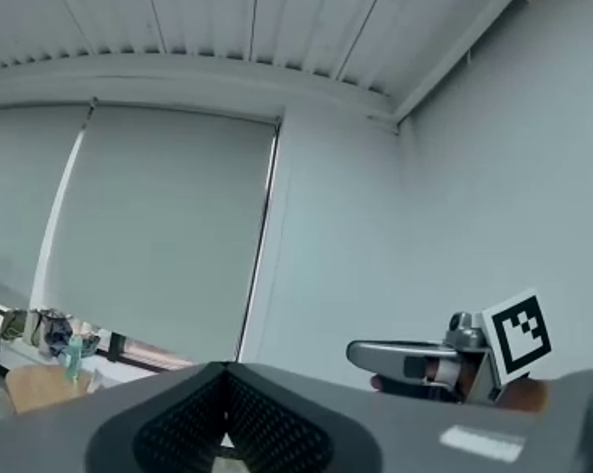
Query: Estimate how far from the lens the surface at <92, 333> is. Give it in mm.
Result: Around 1322 millimeters.
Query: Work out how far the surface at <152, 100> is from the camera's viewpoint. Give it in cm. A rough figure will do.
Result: The camera is 175 centimeters from the surface at <152, 100>.
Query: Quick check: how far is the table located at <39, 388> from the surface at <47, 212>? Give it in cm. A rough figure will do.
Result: The distance is about 153 centimeters.
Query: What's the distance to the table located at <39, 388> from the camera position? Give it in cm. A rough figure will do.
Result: Roughly 59 centimeters.
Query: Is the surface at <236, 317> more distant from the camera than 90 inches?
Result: no
